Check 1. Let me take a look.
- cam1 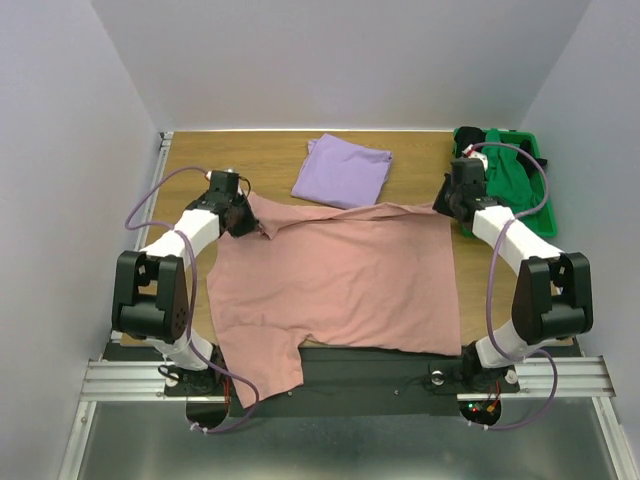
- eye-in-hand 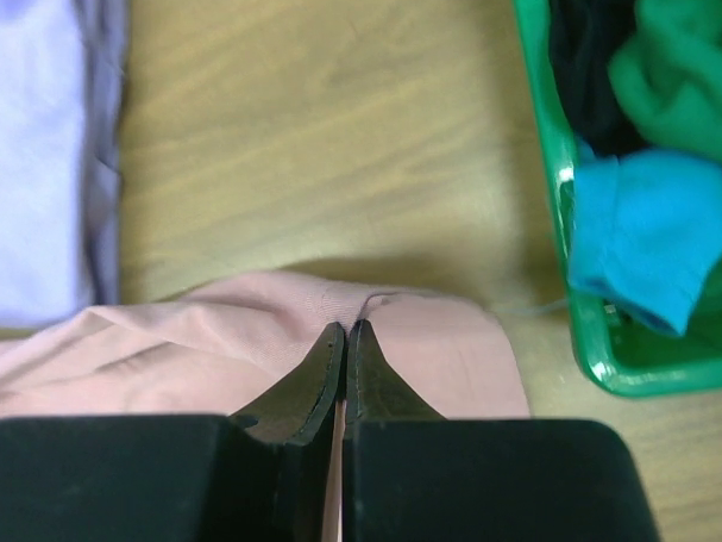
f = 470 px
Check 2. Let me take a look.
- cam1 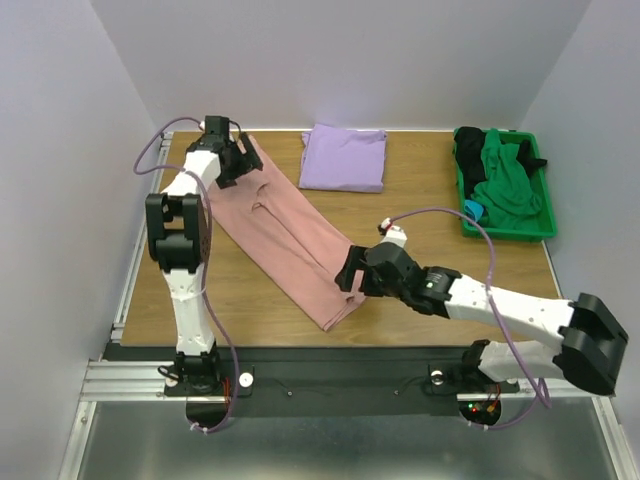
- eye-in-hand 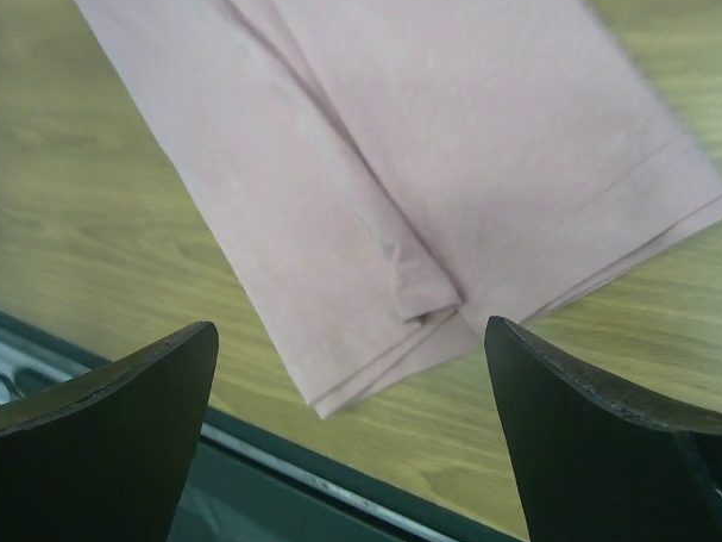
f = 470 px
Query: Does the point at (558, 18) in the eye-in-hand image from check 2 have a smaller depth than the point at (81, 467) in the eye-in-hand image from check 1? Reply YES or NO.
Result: NO.
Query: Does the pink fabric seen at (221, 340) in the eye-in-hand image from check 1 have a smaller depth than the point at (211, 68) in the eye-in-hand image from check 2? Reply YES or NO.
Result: YES.
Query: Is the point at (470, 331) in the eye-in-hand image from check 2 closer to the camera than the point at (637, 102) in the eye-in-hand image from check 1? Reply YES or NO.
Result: NO.
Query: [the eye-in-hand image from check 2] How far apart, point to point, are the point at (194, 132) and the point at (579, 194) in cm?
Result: 23.5
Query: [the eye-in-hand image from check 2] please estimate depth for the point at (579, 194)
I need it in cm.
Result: 19.9
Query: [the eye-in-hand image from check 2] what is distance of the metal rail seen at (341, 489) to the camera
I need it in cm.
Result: 28.9
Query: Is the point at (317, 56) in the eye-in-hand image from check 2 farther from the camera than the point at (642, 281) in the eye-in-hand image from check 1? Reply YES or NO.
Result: YES.
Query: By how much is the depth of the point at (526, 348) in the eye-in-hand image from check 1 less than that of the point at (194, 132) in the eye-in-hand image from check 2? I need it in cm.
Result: 7.1
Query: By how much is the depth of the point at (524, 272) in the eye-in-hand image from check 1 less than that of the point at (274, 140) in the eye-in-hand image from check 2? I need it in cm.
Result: 4.2
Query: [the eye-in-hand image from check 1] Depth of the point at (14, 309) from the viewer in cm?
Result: 26.2
